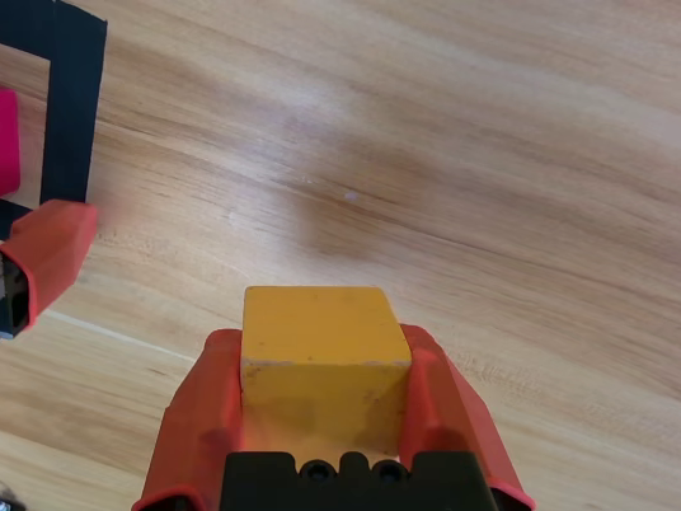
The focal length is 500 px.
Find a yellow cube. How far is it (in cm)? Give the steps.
Location: (324, 350)
Edges: (242, 376), (407, 376)
Size in the image = 407 - 242 = 165 px
True size ≈ 4.0 cm
Distance = focal length · true size / size in the image = 500 · 4.0 / 165 = 12.1 cm
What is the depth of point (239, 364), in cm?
12.8
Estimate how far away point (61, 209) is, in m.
0.194
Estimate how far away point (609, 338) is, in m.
0.213
